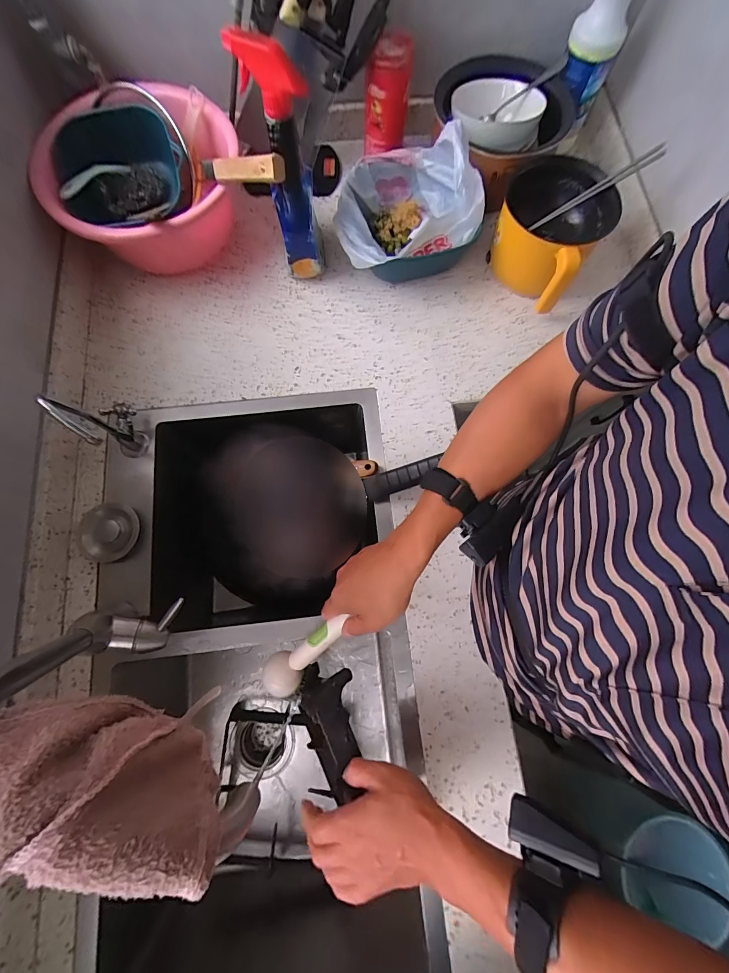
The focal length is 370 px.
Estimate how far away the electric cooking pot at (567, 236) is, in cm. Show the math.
Opposite edges: (596, 165), (502, 285)
Physical size ≈ 24.9 cm
Apparent size = √((596 - 502)² + (285 - 165)²) = 152 px
Distance from the camera = focal length × physical size / apparent size = 370 × 24.9 / 152 = 60.6 cm
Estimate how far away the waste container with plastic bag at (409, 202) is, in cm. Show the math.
Opposite edges: (338, 240), (482, 179)
Physical size ≈ 25.2 cm
Apparent size = √((482 - 338)² + (240 - 179)²) = 156 px
Distance from the camera = focal length × physical size / apparent size = 370 × 25.2 / 156 = 59.8 cm
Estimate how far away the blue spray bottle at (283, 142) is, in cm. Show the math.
Opposite edges: (246, 29), (319, 276)
Physical size ≈ 36.1 cm
Apparent size = √((319 - 246)² + (276 - 29)²) = 258 px
Distance from the camera = focal length × physical size / apparent size = 370 × 36.1 / 258 = 51.8 cm
